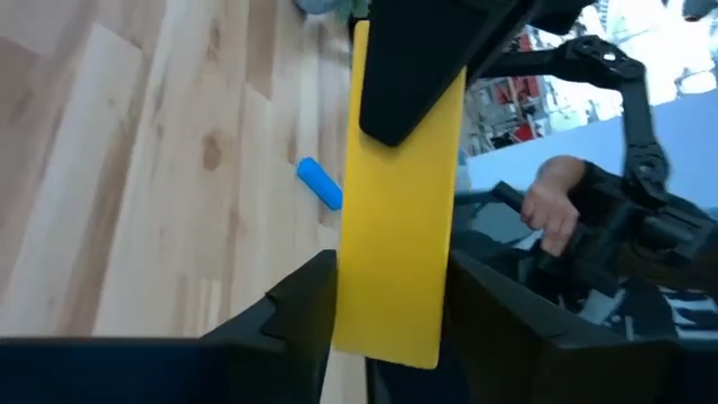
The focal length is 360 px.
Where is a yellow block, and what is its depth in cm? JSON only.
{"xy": [397, 203], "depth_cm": 9.8}
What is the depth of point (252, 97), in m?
0.385
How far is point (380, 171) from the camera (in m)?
0.099
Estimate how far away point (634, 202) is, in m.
0.474
